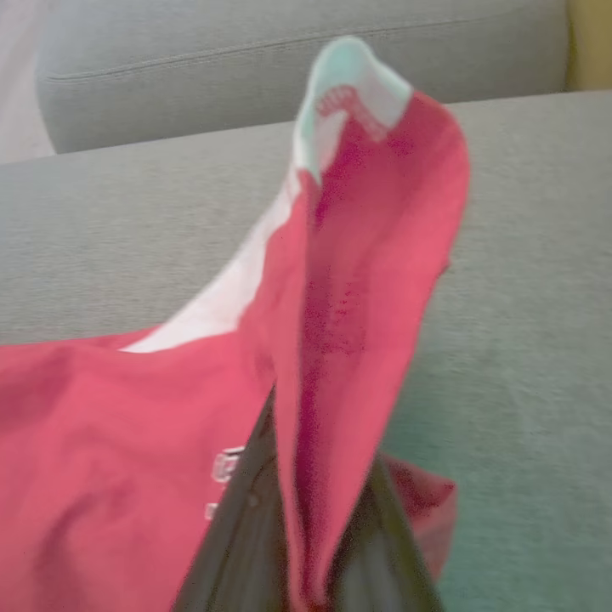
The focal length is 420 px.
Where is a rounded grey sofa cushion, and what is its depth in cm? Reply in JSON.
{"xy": [163, 69], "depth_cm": 40.1}
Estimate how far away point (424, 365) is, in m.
0.177
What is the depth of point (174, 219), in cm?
24.0
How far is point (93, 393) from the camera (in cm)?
17.1
